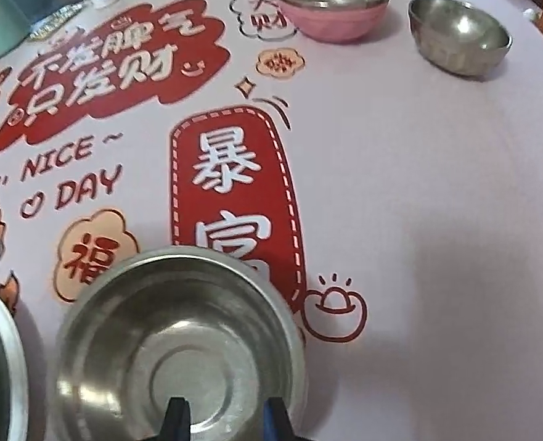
Q1. What's the camera depth reading for the pink bowl at (x=336, y=19)?
A1. 337 millimetres

Q2. Tell me the distance between the camera and the small steel bowl at (x=458, y=34).
A2. 344 millimetres

Q3. What's the extra depth of pixel (x=156, y=162) beyond pixel (x=20, y=385)?
A3. 114 millimetres

Q4. distance from camera to pixel (x=320, y=239)?
A4. 267 millimetres

Q5. I'd like the distance from the camera to pixel (x=31, y=393).
A5. 225 millimetres

